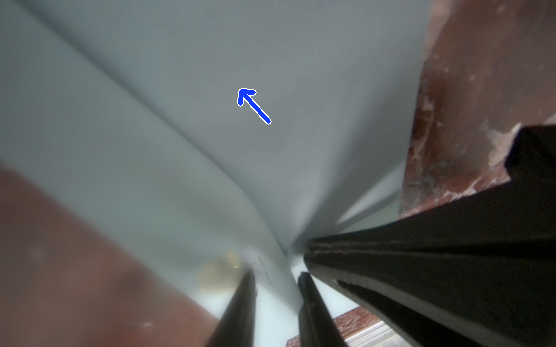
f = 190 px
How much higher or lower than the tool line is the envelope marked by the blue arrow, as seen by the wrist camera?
8.3 cm up
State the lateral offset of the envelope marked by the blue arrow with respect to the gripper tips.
1.0 cm left
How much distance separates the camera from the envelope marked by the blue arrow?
around 5.2 cm
